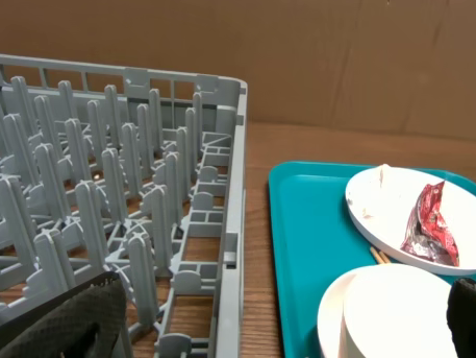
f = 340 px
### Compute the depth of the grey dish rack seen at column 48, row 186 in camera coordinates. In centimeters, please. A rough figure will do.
About 30 cm

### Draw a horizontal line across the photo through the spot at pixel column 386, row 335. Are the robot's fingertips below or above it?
Above

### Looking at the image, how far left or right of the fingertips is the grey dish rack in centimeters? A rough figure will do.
Left by 21 cm

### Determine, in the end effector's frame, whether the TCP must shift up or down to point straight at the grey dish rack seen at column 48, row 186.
Down

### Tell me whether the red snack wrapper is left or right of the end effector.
Right

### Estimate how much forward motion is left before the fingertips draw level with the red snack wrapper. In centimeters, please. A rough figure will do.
About 21 cm

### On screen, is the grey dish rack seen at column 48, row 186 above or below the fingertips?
Above

